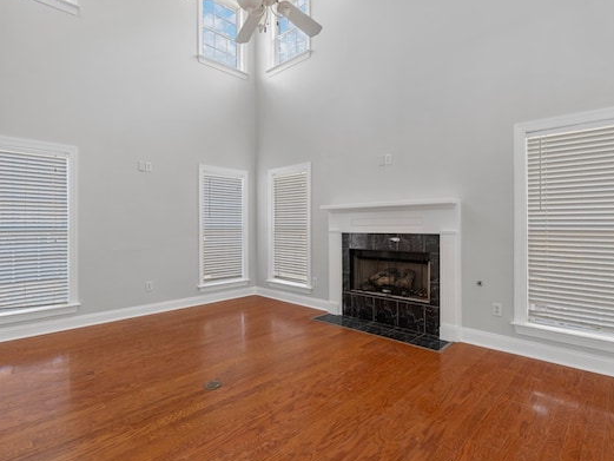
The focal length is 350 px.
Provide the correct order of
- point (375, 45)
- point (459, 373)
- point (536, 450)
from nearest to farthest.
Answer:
point (536, 450) → point (459, 373) → point (375, 45)

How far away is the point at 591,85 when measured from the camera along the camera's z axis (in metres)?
3.15

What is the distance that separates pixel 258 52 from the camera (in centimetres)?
603

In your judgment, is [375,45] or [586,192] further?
[375,45]

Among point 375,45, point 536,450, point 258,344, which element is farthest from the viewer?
point 375,45

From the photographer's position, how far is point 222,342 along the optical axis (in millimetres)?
3703

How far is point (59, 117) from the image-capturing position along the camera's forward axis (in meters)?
3.92

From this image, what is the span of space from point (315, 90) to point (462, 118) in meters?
2.24

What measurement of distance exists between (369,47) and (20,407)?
5083 millimetres

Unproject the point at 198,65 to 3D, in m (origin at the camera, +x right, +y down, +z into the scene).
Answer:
(-1.68, -2.54, 5.30)

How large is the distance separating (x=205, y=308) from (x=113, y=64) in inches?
139

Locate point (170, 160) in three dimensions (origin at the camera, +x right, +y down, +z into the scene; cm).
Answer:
(-199, -101, 497)

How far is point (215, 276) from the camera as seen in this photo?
18.3ft

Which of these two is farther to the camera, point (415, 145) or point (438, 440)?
point (415, 145)

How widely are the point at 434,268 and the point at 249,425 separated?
2661 mm

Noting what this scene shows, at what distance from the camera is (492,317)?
12.1 feet

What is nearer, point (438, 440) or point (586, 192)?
point (438, 440)

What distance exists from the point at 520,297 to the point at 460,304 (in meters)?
0.57

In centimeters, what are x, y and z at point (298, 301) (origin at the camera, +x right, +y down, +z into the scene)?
(-14, 109, 544)

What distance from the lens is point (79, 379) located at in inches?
109

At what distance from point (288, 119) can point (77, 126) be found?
2950 millimetres

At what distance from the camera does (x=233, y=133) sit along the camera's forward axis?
19.0 ft

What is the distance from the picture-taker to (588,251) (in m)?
3.19
